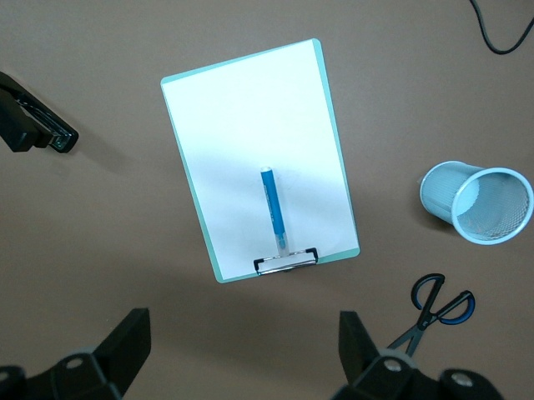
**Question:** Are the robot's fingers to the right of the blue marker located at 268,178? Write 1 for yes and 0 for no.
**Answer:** 0

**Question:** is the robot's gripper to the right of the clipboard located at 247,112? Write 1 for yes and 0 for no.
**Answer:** 1

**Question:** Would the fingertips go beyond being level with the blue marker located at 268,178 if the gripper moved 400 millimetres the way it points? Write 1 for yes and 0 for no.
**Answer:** 1

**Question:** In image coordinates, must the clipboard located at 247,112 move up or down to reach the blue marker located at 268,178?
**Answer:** down

